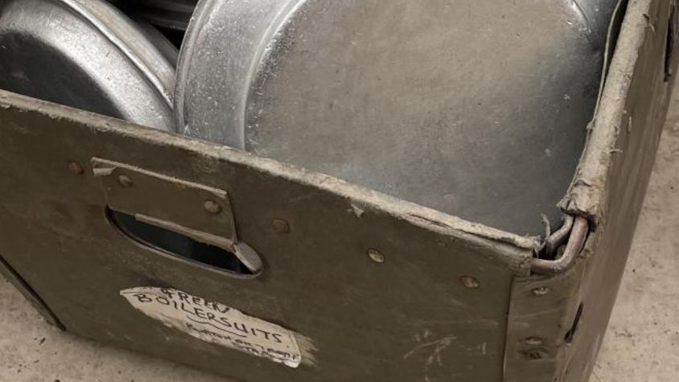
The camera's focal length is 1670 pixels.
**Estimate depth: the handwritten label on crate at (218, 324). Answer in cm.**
95.1

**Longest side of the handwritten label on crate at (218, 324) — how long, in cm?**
11.3

